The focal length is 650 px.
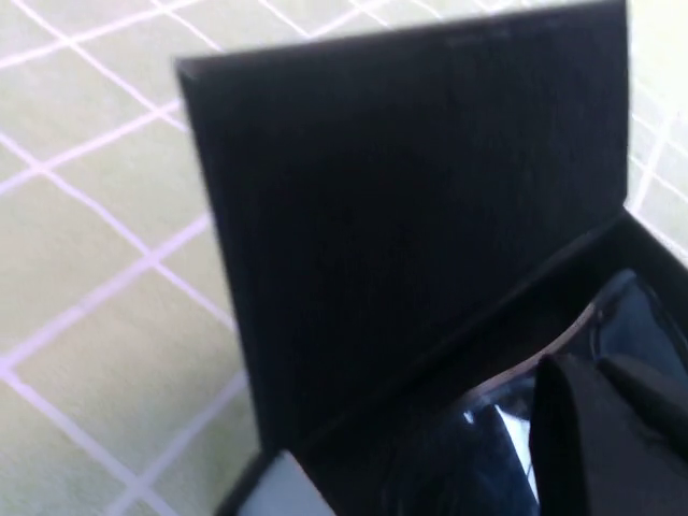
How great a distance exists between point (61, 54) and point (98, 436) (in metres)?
0.13

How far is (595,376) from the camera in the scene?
0.10 metres

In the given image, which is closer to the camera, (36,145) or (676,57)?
(36,145)

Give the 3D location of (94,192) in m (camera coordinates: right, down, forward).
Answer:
(-0.068, -0.021, 0.181)

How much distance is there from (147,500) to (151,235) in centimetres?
7.3

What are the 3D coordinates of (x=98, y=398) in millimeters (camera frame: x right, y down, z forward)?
(-54, 29, 147)

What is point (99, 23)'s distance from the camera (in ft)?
0.75

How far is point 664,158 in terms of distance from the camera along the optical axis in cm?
36.2

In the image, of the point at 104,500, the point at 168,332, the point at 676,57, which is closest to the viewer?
the point at 104,500

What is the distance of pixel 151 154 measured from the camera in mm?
199

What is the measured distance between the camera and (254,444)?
0.15 meters

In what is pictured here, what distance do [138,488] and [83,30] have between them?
0.525 ft

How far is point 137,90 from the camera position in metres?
0.21

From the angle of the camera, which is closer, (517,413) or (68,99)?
(517,413)

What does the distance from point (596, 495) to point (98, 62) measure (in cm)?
20.3

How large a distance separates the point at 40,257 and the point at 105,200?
0.03m

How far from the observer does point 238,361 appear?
0.549 feet

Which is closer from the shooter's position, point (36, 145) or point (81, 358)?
point (81, 358)

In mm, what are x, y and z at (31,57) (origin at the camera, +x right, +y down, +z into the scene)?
(-97, -66, 205)

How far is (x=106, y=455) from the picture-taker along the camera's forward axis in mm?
140

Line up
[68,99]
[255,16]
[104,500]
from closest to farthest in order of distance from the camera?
1. [104,500]
2. [68,99]
3. [255,16]

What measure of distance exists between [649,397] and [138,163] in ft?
0.50

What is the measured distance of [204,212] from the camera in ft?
0.64
